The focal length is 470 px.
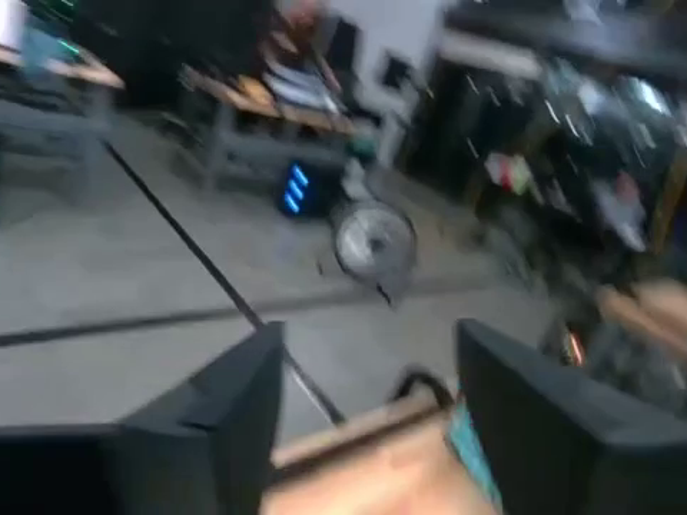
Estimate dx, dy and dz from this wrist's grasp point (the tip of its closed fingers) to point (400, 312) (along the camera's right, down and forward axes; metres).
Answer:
(0.356, 0.337, 2.900)

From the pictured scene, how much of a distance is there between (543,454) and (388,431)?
26.98 inches

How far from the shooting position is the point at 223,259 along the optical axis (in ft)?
9.303

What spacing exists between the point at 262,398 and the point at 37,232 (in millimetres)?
2835

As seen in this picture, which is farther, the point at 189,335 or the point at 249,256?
the point at 249,256

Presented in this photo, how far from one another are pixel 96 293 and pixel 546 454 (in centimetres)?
238.1

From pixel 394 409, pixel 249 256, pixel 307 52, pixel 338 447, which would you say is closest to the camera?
pixel 338 447

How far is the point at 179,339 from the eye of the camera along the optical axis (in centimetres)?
205.2

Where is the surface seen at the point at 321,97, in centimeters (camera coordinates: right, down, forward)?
(-18.4, -130.6, 380.9)

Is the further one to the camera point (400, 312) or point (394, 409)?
point (400, 312)

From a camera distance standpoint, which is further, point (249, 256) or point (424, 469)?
point (249, 256)

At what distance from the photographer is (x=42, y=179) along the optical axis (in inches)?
116.63

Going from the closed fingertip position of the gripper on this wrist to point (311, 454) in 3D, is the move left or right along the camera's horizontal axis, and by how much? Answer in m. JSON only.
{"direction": "left", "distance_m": 0.051}

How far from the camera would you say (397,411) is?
0.749m

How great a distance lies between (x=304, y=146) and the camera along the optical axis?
3893mm

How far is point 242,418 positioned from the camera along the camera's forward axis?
7.0 centimetres

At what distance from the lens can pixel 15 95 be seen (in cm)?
231.0

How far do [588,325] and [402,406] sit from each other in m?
2.145

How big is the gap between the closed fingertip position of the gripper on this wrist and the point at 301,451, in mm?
552

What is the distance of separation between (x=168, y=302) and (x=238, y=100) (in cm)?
169.8

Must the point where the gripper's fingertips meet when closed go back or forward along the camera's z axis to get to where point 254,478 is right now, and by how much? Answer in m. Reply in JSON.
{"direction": "back", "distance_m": 0.031}

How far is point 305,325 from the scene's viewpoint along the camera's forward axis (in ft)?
8.248

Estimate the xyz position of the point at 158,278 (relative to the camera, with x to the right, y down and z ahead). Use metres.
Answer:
(-0.979, 0.110, 2.422)

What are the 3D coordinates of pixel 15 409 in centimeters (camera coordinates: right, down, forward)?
(-107.7, 50.0, 147.6)

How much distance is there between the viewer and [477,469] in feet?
2.282

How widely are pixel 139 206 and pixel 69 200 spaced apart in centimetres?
41.9

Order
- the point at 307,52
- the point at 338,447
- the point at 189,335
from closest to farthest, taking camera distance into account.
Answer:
the point at 338,447 < the point at 189,335 < the point at 307,52
